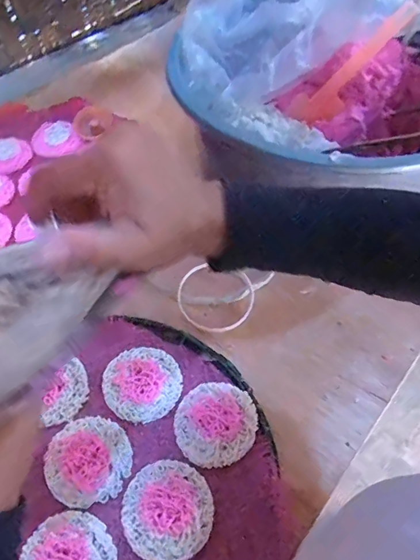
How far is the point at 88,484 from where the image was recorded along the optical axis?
15.26 inches

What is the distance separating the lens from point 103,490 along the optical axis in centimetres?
38.7

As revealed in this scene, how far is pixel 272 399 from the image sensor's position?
460mm

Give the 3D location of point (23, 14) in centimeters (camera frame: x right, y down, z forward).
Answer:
(-37.4, -53.2, 85.6)

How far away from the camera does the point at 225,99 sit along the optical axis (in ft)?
1.893

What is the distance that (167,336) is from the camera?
47.8 cm

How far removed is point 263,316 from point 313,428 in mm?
135

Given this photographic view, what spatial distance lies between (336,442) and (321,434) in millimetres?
16

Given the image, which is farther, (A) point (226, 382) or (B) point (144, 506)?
(A) point (226, 382)

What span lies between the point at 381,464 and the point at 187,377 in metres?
1.107

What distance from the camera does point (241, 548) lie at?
365mm

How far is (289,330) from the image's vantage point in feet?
1.642

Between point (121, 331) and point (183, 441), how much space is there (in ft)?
0.459

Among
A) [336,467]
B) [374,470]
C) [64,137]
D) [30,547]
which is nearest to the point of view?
[30,547]

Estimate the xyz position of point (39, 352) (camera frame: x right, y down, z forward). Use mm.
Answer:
(-73, 31, 185)

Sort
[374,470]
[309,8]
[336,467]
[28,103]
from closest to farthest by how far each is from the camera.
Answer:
[336,467]
[309,8]
[28,103]
[374,470]

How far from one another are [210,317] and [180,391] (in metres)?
0.098

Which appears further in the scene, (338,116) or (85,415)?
(338,116)

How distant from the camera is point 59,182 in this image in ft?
0.723

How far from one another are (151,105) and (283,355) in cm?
48.4

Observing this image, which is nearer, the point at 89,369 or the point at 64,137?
the point at 89,369

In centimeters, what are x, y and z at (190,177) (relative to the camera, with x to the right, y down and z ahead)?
(-1.1, -6.0, 25.0)

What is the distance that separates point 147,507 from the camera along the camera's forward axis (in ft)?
1.243
